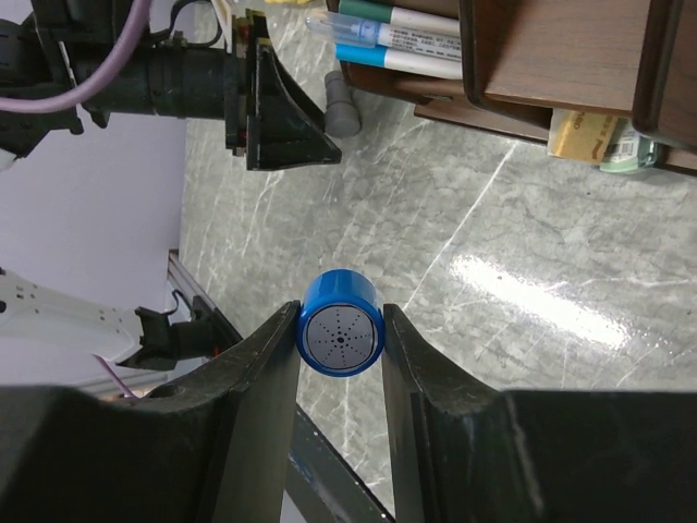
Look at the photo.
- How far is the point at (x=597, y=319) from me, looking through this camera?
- 24.4 centimetres
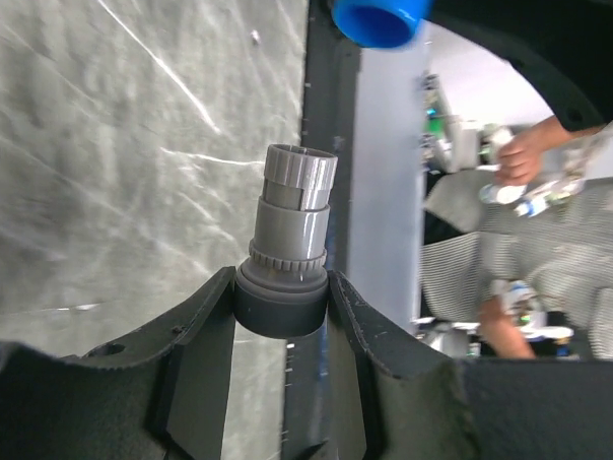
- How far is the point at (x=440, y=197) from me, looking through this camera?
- 105.5 centimetres
